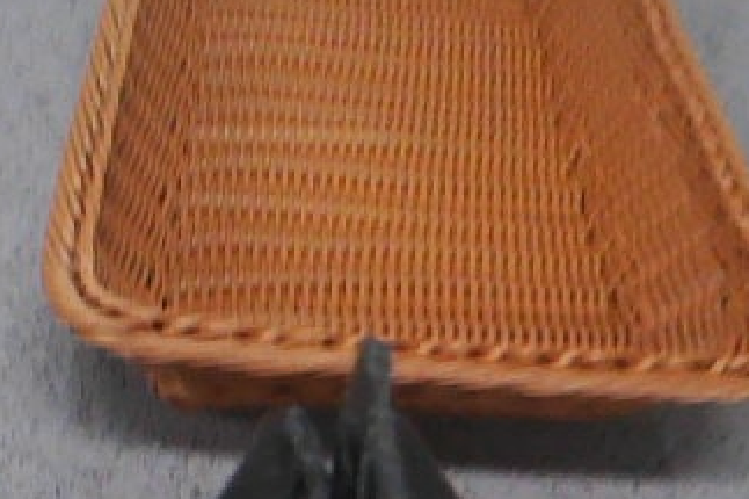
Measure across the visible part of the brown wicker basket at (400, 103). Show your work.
Actual size ≈ 24.4 cm
Edges: (74, 121), (733, 141)
Size in pixels = sqrt((733 - 74)^2 + (141 - 121)^2) = 659 px
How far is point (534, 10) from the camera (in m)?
0.585
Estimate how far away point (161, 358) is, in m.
0.322
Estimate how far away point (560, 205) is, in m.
0.478
